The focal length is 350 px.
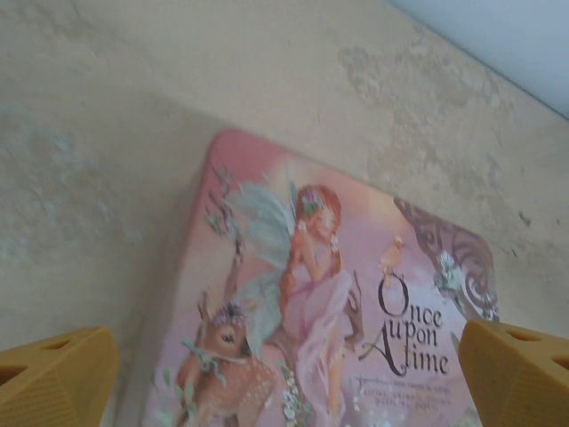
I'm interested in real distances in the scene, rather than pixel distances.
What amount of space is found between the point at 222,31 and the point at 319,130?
131mm

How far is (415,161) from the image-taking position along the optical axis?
0.413 meters

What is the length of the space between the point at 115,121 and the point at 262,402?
0.692ft

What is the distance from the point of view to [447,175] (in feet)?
1.432

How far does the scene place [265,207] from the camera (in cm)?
19.0

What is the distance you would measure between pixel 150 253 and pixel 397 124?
1.055ft

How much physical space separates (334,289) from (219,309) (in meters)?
0.069

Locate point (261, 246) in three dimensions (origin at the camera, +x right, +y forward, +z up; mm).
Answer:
(-10, 182, -19)

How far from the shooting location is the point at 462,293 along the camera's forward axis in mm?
252

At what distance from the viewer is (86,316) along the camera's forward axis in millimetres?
207

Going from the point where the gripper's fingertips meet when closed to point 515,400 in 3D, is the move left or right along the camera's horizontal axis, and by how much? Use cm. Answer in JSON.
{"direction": "right", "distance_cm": 4.9}

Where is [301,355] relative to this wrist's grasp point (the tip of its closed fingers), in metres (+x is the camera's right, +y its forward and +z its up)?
(0.010, 0.083, -0.039)

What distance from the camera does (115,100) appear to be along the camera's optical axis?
0.837 feet

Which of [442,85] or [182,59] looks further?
[442,85]

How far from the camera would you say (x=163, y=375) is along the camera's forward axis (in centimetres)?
14.4

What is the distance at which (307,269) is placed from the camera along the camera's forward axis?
0.192m

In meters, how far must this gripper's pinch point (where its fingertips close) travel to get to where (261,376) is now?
0.083

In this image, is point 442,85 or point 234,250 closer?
point 234,250

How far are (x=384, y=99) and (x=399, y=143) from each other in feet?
0.194

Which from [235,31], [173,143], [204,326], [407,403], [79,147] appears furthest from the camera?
[235,31]

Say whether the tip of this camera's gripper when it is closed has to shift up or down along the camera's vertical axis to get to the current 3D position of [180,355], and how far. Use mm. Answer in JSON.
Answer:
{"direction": "down", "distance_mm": 28}

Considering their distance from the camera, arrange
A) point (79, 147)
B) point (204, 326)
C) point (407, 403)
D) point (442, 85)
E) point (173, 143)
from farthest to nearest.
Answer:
point (442, 85)
point (173, 143)
point (79, 147)
point (407, 403)
point (204, 326)

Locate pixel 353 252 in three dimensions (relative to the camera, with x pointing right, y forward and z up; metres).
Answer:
(0.044, 0.212, -0.025)

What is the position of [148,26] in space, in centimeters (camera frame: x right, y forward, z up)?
(-11.1, 28.7, 15.5)

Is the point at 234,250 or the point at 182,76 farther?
the point at 182,76

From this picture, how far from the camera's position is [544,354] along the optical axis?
2.75 inches

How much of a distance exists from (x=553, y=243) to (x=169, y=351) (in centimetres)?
59.5
